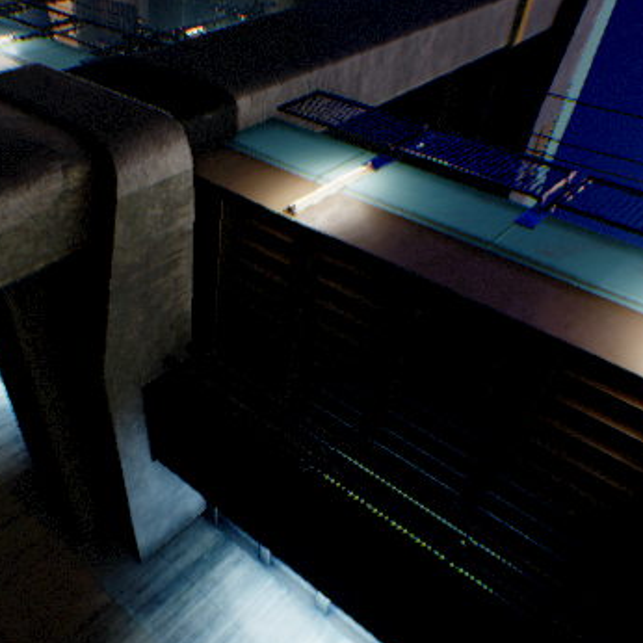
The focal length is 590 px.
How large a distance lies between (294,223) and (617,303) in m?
4.10

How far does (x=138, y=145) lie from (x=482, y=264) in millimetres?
4924

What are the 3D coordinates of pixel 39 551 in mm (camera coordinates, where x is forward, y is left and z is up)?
(13047, 6879, -5567)

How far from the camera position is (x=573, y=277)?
8.05m

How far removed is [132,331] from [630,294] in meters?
6.98

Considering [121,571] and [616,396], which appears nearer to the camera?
[616,396]

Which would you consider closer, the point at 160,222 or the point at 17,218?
the point at 17,218

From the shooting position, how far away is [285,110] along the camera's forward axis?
1131cm

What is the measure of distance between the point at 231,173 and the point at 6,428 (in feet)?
37.1

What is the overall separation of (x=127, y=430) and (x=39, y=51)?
919 cm

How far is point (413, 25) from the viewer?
14.3 meters

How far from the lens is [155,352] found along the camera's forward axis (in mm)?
10367

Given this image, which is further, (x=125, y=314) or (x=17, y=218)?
(x=125, y=314)

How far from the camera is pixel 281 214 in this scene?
28.7 ft

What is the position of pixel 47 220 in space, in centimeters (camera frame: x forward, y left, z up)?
(808, 384, 141)

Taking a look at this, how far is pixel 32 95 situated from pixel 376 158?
552 cm

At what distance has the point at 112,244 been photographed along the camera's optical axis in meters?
8.59

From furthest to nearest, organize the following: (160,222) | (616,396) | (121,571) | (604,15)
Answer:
(604,15)
(121,571)
(160,222)
(616,396)

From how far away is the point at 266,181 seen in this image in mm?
9540

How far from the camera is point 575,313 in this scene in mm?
7477

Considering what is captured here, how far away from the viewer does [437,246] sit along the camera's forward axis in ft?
27.6

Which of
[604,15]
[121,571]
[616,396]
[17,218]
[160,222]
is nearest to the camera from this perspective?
[616,396]

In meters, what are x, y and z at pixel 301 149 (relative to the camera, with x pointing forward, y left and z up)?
(10.45, 0.41, 2.78)
